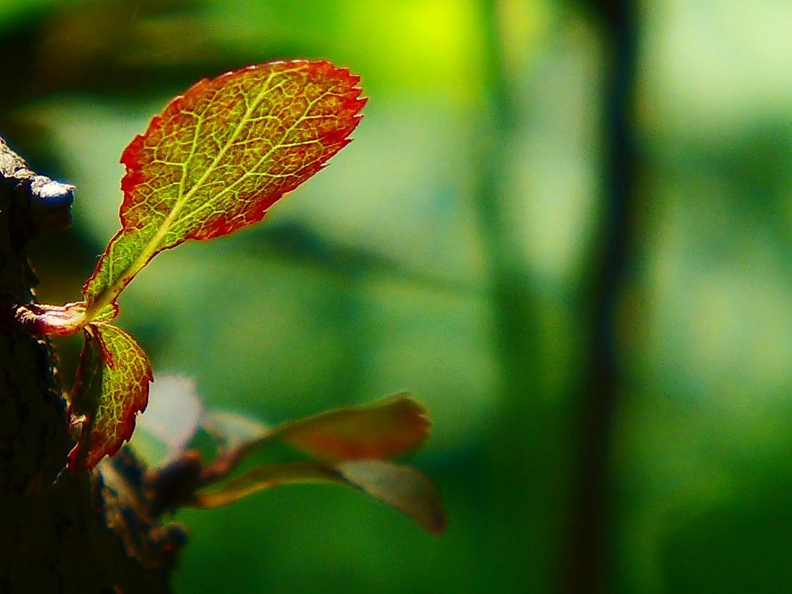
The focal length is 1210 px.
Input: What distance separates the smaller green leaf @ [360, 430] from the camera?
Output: 12.6 cm
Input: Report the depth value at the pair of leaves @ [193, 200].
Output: 8.3 cm
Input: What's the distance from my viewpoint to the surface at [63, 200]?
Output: 8.4 cm
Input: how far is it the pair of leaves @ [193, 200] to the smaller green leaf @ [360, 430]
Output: 4.9 cm
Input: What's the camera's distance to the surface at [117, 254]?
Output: 8.3 cm
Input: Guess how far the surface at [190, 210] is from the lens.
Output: 8.4 cm
